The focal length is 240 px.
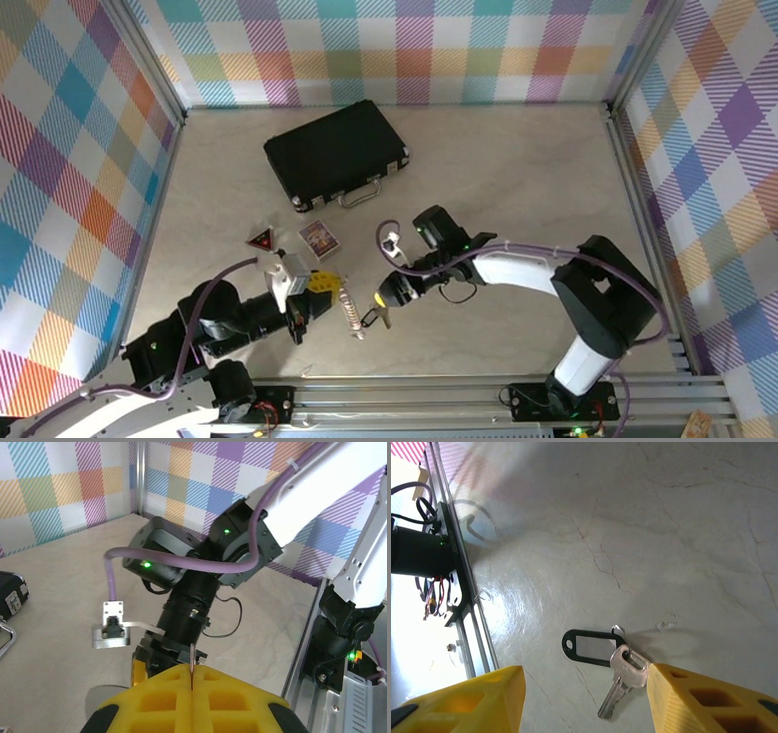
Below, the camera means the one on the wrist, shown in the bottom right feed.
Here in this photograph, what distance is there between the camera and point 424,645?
14.72 inches

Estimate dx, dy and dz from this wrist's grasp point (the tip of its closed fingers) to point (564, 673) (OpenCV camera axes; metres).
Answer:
(-0.014, 0.029, 0.085)

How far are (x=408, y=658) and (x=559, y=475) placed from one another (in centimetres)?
42.2

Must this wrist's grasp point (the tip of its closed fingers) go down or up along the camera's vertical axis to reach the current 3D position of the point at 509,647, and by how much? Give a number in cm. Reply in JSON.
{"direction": "down", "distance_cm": 2.2}

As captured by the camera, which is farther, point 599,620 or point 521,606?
point 521,606

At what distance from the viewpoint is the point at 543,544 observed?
0.210 meters

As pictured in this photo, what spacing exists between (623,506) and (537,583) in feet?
0.322

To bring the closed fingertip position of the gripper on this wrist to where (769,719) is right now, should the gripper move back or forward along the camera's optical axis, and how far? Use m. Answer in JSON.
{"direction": "back", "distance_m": 0.037}

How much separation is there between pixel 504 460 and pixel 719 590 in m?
0.265

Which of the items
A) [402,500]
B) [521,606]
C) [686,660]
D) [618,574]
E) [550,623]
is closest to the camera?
[686,660]

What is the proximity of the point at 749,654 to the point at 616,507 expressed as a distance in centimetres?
11.6

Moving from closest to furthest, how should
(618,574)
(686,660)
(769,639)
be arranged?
(769,639), (686,660), (618,574)

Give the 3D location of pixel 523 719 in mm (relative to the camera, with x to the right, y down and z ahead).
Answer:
(-50, 112, 203)

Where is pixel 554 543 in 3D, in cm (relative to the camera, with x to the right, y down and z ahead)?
(-2.4, -3.8, 20.2)

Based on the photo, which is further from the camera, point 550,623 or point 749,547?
point 550,623

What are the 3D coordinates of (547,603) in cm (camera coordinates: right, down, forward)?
(-2.9, 1.3, 20.0)

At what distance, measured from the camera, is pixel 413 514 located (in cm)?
51.3

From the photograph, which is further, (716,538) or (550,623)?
(550,623)

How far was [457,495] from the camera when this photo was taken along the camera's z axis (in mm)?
355

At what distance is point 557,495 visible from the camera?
20.6 cm

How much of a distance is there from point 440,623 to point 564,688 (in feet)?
0.819

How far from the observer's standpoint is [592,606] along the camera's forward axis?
0.168 meters

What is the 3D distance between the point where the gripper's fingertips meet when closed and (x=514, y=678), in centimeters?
2.8

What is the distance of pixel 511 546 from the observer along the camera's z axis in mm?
245

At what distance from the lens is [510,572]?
24.0 cm

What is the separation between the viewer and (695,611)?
0.124 meters

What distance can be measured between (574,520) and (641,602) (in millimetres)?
88
